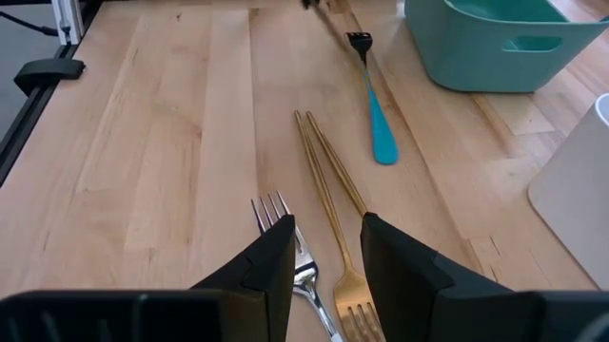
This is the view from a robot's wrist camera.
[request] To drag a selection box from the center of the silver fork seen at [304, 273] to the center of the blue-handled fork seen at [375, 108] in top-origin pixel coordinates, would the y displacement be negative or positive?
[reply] Negative
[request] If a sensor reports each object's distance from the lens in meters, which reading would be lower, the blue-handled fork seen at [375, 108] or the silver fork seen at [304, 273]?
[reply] The silver fork
